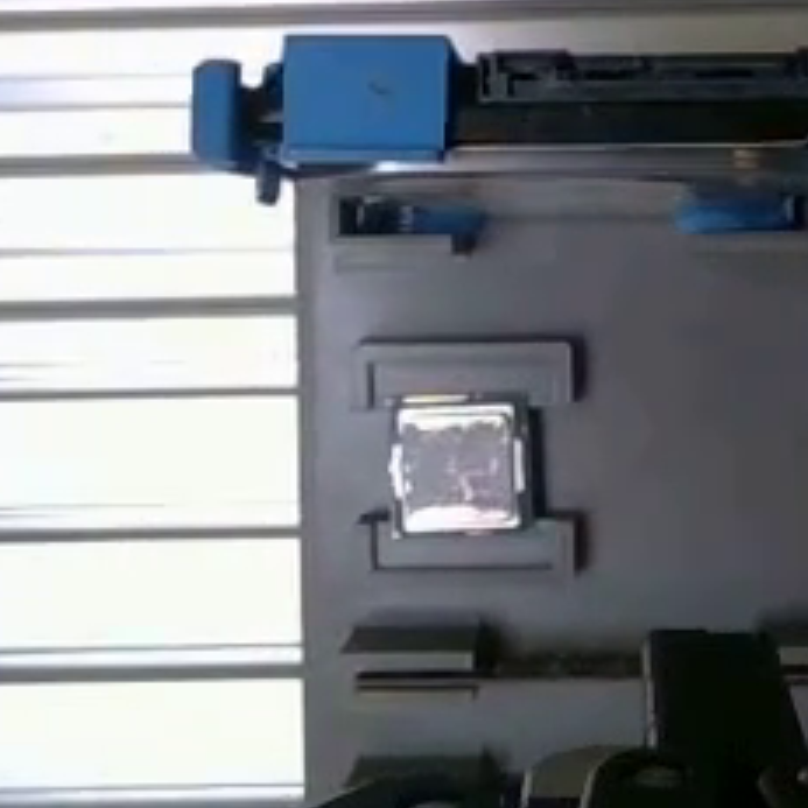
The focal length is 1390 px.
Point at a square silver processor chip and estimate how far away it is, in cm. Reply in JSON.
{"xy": [459, 445], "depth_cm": 36.1}
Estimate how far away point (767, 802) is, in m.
0.110
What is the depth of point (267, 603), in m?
0.380
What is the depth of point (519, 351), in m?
0.362
